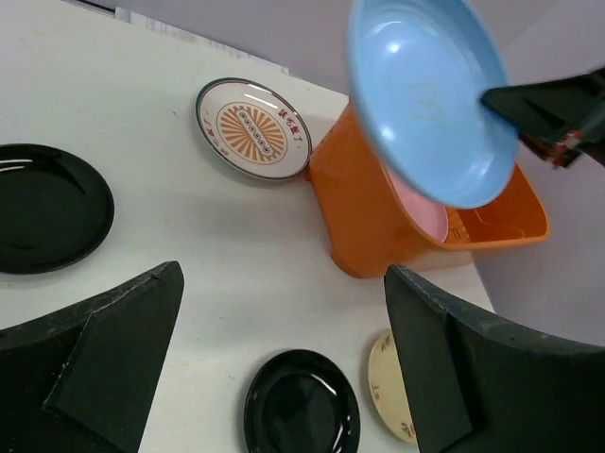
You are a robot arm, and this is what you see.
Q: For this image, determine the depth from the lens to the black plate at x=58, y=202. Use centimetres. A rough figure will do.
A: Approx. 39 centimetres
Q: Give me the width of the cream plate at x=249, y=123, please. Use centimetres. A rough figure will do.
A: Approx. 20 centimetres
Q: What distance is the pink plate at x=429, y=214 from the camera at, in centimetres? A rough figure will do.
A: Approx. 65 centimetres
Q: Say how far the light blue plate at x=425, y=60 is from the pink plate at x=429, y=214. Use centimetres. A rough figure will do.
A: Approx. 36 centimetres
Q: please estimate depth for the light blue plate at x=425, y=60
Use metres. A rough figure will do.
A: Approx. 0.33 metres
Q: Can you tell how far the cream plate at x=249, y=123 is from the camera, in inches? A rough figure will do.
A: Approx. 23 inches
